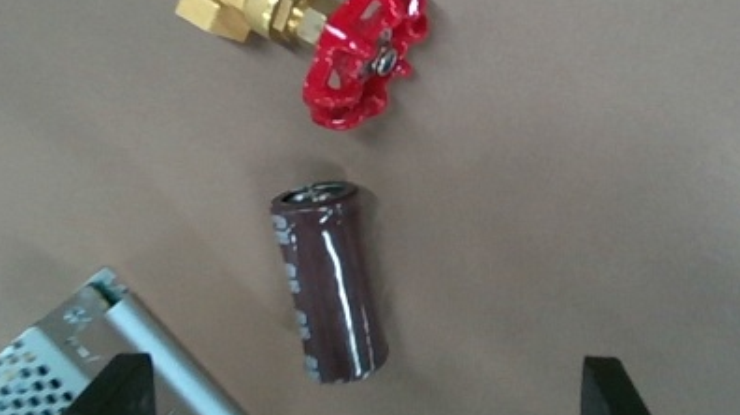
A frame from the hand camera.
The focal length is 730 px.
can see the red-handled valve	yes
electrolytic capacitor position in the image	column 327, row 283
